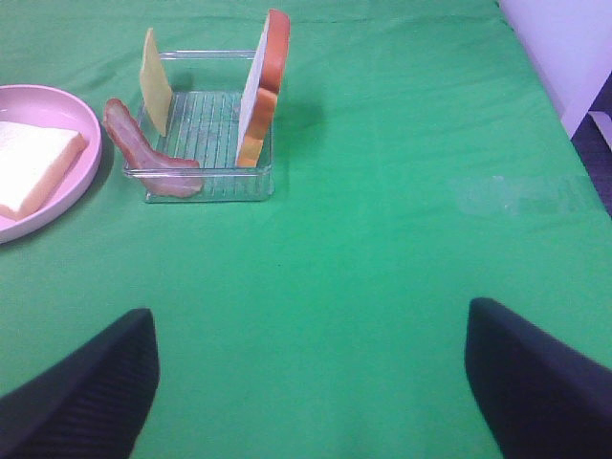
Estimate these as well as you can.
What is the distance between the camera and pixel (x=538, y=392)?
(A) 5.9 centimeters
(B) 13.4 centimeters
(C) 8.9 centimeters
C
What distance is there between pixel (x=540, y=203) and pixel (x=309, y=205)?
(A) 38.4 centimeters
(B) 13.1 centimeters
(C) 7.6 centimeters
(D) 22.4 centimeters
D
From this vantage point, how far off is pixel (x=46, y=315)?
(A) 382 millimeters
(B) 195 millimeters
A
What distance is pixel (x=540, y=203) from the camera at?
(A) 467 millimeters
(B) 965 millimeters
A
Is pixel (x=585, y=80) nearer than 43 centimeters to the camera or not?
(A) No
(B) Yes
A
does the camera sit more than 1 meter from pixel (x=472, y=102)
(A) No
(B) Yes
A
